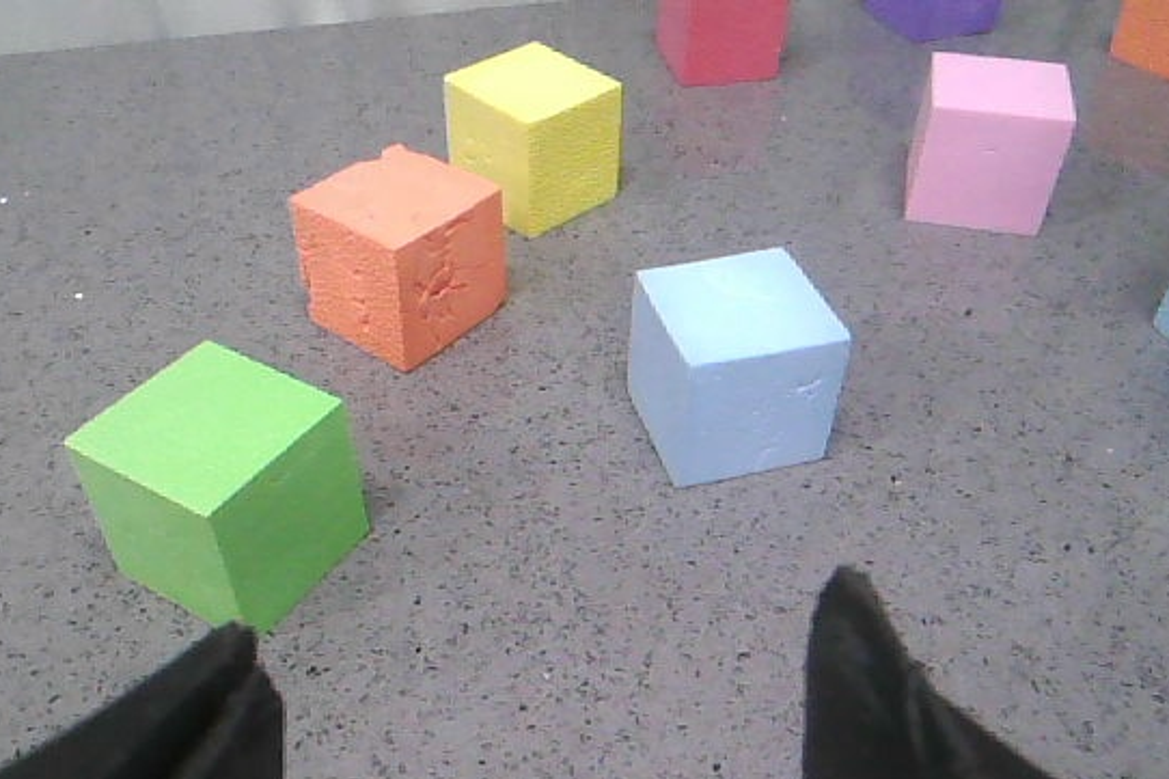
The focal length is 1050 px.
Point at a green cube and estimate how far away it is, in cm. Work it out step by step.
Position in the image: (221, 475)
Edges: (154, 378), (305, 590)
Apparent size = sqrt((305 - 154)**2 + (590 - 378)**2) = 260 px
Actual size ~ 8.3 cm
Depth = focal length * actual size / apparent size = 1050 * 8.3 / 260 = 33.5 cm
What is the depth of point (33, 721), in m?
0.321
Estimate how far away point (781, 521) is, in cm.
37.9
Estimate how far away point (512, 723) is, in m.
0.320
